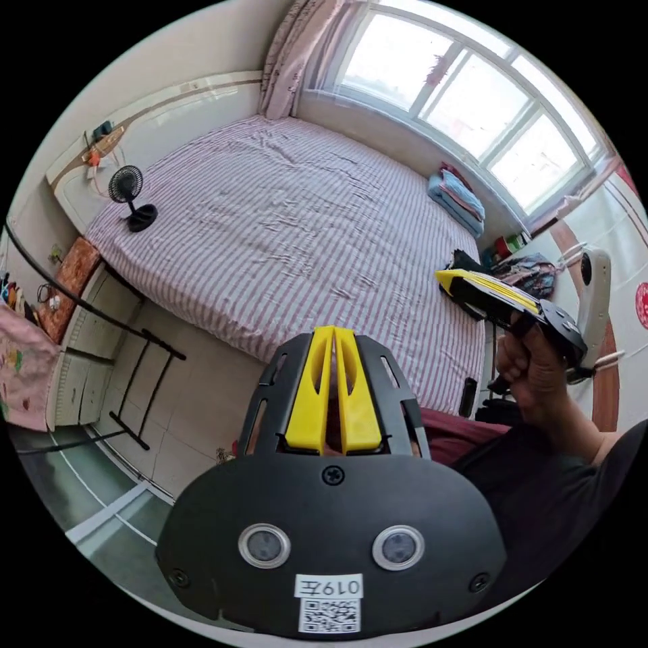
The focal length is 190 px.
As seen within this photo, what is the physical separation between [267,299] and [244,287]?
105 millimetres

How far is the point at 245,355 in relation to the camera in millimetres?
1120

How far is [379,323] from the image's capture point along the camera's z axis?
0.797 metres

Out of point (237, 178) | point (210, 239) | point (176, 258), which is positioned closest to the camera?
point (176, 258)

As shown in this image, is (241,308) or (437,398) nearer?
(241,308)

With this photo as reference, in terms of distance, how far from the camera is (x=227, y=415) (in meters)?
0.984

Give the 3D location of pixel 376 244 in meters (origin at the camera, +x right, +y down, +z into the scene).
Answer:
(0.266, -0.442, 0.932)

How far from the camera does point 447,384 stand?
0.790 metres

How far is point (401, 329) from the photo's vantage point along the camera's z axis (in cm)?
81.9

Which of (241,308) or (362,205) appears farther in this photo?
(362,205)

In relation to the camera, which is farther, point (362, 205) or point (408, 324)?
point (362, 205)

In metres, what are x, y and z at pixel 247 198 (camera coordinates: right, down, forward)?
(-0.407, -0.659, 0.794)

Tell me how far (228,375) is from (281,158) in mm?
1477

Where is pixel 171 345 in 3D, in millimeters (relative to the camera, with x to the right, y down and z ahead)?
(-1017, 120, 999)

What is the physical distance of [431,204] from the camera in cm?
126.1

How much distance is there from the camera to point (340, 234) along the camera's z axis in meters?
0.883

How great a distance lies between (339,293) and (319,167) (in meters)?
0.981

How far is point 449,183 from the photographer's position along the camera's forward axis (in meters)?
1.152

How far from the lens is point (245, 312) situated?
2.155 ft

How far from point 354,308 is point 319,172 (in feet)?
3.214

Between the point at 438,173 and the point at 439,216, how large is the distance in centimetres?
65.7

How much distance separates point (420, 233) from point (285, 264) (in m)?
0.932

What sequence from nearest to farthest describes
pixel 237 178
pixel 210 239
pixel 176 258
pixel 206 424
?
pixel 176 258 → pixel 210 239 → pixel 237 178 → pixel 206 424
